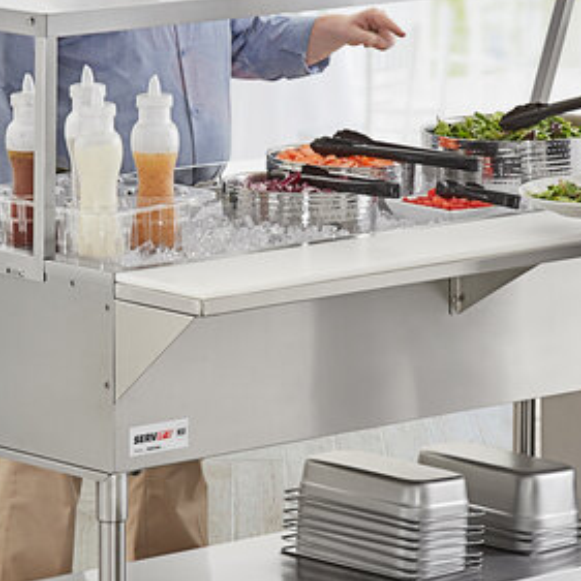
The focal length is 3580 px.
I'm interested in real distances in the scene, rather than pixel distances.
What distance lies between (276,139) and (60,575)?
8.53m

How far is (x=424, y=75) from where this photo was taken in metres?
16.9

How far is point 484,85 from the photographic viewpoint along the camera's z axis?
16.7 meters

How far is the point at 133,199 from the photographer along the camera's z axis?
5294 millimetres

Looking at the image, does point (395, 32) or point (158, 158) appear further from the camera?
point (395, 32)

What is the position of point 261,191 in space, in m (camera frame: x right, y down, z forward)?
(-0.04, -0.15, 5.39)

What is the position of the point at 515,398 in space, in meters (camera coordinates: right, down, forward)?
(0.34, 0.16, 5.42)

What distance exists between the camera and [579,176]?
226 inches

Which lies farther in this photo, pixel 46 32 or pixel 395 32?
pixel 395 32

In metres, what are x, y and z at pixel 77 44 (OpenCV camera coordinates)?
(-0.35, -0.40, 5.87)

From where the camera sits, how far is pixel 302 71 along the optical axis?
6426mm

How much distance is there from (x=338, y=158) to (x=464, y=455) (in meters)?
0.78

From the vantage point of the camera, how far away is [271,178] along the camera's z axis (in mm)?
5594

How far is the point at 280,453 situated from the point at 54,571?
308 cm

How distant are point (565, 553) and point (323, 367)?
0.98m

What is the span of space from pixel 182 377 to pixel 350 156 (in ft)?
3.34

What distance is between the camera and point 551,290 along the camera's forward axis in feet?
18.0

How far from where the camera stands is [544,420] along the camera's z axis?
22.2ft

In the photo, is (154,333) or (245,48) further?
(245,48)

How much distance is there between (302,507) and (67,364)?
1.16 meters

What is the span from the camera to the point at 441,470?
5962 millimetres
